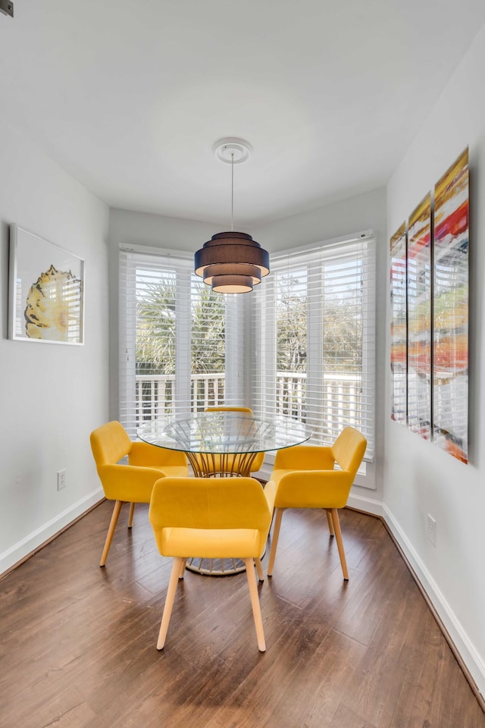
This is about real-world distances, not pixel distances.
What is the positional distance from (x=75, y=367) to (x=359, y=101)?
260 cm

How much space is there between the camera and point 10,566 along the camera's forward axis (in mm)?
2213

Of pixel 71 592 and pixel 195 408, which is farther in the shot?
pixel 195 408

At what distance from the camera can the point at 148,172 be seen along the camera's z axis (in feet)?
9.11

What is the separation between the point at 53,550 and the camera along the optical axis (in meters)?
2.47

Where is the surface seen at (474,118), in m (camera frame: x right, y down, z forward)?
(1.00, -1.05, 1.61)

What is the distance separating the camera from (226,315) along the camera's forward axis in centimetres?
392

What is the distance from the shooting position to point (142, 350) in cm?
353

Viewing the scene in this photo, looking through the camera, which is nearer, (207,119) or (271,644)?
(271,644)

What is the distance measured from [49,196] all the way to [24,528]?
2229mm

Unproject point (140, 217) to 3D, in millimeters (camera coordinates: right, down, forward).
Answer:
(-973, -1400, 3568)

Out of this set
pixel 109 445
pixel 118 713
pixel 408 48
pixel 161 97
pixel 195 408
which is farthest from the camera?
pixel 195 408

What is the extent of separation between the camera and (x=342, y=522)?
290 cm

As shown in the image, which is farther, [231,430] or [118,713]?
[231,430]

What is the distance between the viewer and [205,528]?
1533 millimetres

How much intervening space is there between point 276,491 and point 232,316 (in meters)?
2.26

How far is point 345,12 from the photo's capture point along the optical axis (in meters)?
1.47

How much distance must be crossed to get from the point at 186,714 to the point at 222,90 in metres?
2.70

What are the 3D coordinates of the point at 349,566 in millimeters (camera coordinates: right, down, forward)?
(655, 1233, 2281)

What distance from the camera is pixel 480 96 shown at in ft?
5.11

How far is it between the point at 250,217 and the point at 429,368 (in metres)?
2.46

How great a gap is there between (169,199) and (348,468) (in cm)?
265

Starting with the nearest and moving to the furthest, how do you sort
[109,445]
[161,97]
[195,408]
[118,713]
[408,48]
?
[118,713]
[408,48]
[161,97]
[109,445]
[195,408]
